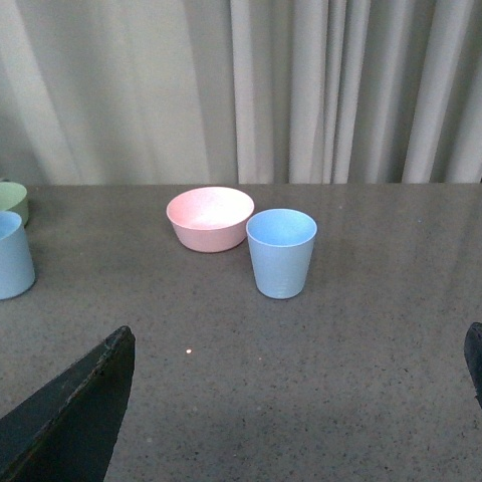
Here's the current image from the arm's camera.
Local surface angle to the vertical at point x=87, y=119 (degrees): 6
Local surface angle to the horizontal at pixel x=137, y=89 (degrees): 84
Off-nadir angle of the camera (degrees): 57
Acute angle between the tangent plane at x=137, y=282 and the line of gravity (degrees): 90
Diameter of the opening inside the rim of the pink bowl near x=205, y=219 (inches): 4.5
